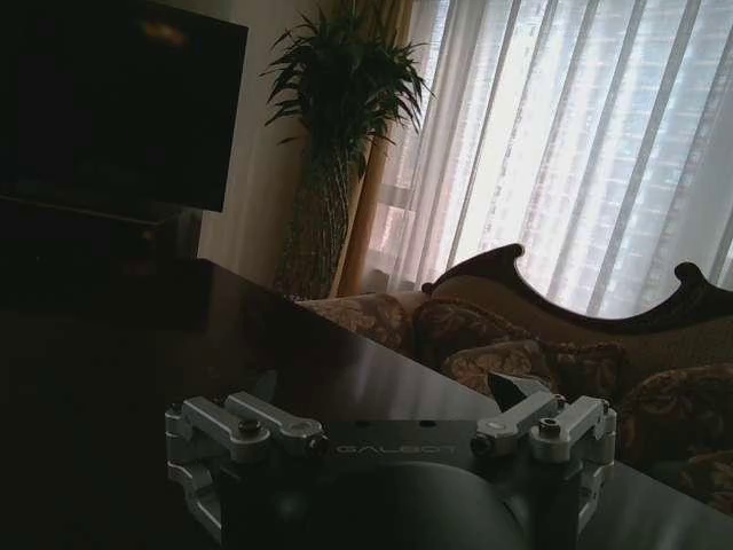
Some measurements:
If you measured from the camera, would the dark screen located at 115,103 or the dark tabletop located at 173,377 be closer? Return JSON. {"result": "dark tabletop"}
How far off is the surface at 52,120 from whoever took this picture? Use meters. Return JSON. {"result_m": 2.11}
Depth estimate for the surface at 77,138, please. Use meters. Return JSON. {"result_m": 2.15}
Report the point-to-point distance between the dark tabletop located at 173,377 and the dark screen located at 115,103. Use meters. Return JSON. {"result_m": 2.20}
